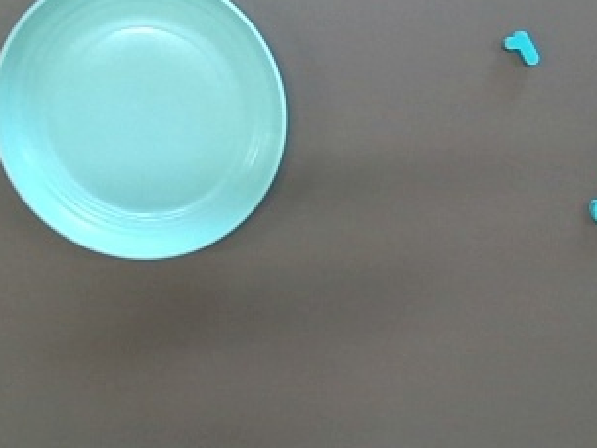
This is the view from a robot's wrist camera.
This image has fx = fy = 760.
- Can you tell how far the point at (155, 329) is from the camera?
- about 22.5 inches
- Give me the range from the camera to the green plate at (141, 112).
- about 20.6 inches
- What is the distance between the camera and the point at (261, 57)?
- about 19.6 inches
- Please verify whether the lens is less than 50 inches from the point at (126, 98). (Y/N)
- Y
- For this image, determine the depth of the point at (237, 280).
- about 22.2 inches
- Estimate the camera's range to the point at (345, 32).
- about 20.4 inches
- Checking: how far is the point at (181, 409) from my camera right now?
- about 23.2 inches
